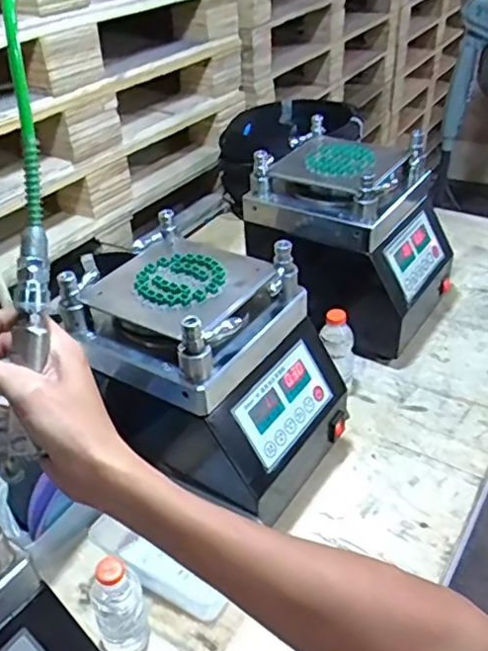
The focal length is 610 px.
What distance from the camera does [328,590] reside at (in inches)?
14.52

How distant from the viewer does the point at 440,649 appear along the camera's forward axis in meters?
0.347

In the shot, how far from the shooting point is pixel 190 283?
71.3 centimetres

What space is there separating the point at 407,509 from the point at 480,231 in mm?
798

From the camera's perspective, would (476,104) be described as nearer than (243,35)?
No

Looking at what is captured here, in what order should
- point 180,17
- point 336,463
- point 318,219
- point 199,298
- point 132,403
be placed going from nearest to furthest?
point 199,298 < point 132,403 < point 336,463 < point 318,219 < point 180,17

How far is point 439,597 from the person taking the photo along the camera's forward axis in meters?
0.378

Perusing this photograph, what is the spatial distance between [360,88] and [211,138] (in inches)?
37.87

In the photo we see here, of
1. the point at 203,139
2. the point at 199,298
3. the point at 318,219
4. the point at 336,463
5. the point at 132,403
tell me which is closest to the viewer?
the point at 199,298

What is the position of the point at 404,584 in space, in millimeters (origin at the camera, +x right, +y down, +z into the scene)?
(102, 165, 382)

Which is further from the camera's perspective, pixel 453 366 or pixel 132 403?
pixel 453 366

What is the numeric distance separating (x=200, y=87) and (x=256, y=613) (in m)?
1.329

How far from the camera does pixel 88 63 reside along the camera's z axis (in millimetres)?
1141

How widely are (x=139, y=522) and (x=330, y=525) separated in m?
0.419

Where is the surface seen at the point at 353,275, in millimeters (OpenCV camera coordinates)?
(174, -79, 984)

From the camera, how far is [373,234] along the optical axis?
0.884 meters

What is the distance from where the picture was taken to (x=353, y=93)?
230.5 centimetres

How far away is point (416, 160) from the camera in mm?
957

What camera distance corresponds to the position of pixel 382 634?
1.175 feet

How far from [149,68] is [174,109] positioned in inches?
5.69

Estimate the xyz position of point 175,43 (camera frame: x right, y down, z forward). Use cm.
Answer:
(-15.1, -61.7, 139.3)

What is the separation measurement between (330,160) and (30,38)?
0.530 m

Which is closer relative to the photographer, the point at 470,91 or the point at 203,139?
the point at 203,139
